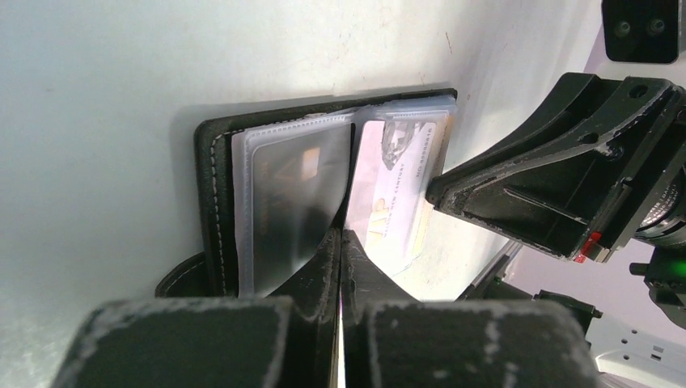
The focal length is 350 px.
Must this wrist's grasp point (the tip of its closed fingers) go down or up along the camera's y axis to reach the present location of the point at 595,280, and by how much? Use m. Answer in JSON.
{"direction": "down", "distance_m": 0.160}

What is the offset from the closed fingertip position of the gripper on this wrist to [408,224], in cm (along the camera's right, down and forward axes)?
(3.7, -0.2, 4.3)

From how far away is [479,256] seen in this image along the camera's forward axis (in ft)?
1.479

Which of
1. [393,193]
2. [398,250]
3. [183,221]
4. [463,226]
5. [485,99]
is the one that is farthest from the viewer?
[463,226]

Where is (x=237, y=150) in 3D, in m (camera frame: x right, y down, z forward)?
(-0.030, -0.013, 0.097)

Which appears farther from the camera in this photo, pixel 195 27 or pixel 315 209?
pixel 315 209

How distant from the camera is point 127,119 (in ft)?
0.258

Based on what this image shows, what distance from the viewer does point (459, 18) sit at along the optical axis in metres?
0.185

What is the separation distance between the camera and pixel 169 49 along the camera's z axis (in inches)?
3.17

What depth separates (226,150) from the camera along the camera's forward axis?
95 millimetres

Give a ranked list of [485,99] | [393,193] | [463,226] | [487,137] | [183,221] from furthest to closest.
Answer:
[463,226], [487,137], [485,99], [393,193], [183,221]

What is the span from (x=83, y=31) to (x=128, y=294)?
65 millimetres

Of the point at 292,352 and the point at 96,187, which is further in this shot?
the point at 96,187

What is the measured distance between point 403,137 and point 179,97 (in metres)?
0.100

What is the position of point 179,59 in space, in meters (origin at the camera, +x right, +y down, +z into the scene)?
(-0.040, -0.033, 0.083)

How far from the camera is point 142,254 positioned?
9.3cm

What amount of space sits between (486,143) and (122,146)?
0.923 feet

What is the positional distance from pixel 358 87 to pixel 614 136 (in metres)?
0.133

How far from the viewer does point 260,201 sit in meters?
0.110

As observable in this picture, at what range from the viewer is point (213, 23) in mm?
86

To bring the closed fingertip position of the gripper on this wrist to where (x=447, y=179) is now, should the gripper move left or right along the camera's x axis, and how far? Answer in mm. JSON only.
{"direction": "right", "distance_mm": 57}

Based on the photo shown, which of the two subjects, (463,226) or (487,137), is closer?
(487,137)

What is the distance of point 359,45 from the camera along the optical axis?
0.131 metres

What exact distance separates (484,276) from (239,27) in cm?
51.1

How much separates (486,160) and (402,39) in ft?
0.269

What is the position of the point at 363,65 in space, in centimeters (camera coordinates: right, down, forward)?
(0.7, -5.2, 13.7)

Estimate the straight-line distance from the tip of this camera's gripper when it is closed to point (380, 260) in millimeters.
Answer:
45
